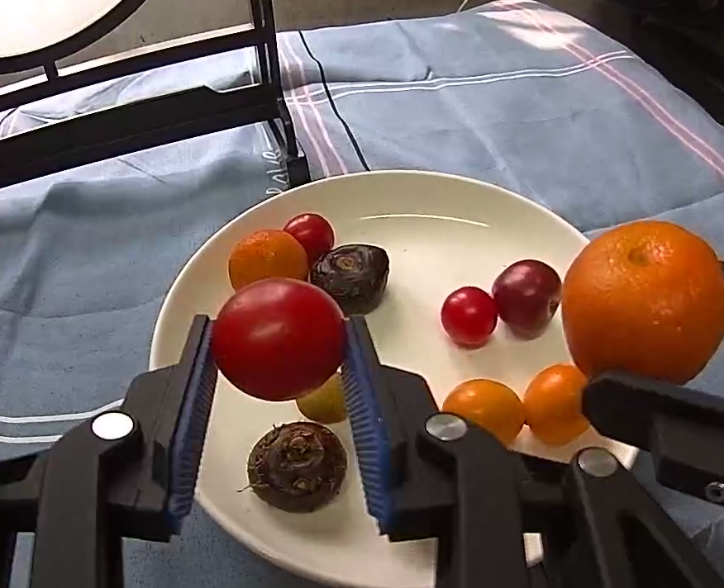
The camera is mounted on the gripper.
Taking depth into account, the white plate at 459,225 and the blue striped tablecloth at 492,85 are 0.241 meters apart.
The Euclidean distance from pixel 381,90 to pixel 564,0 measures 0.935 meters.
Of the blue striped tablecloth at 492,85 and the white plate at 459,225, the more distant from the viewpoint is the blue striped tablecloth.
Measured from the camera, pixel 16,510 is 0.062 meters away.
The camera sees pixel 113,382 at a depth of 0.260 meters.
